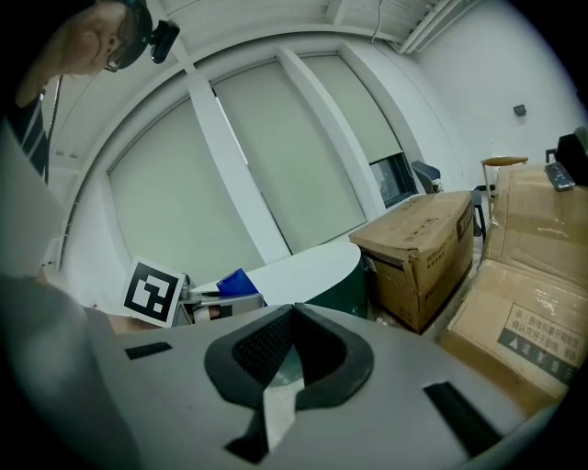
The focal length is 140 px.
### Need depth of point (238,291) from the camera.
Roughly 0.210 metres.

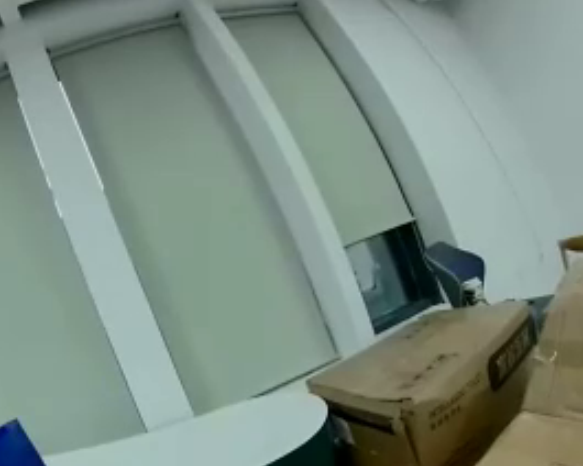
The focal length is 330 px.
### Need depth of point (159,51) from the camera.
Roughly 1.692 metres.

